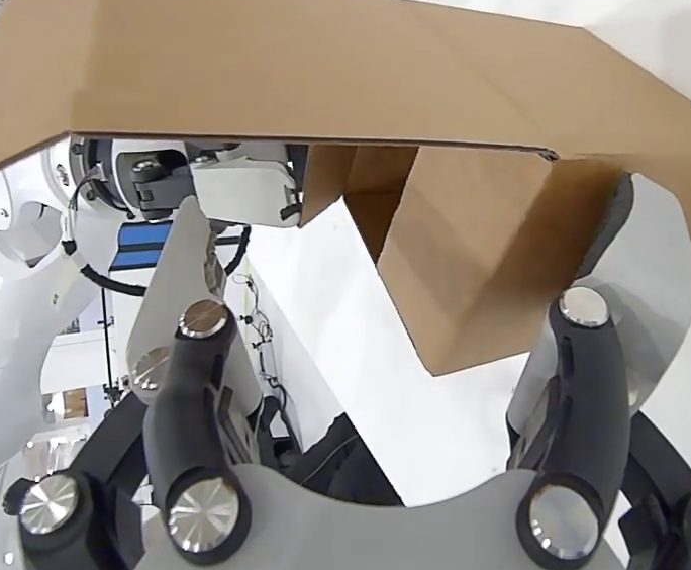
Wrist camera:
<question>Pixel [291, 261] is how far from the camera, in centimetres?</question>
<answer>52.7</answer>
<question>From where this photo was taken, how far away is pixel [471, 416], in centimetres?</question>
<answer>26.9</answer>
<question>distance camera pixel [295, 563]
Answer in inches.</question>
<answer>2.5</answer>
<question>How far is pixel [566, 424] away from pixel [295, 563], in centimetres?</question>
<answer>3.8</answer>
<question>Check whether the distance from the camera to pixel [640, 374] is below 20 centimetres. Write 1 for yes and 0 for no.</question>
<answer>1</answer>
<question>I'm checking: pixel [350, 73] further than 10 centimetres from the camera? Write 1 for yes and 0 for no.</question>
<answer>0</answer>
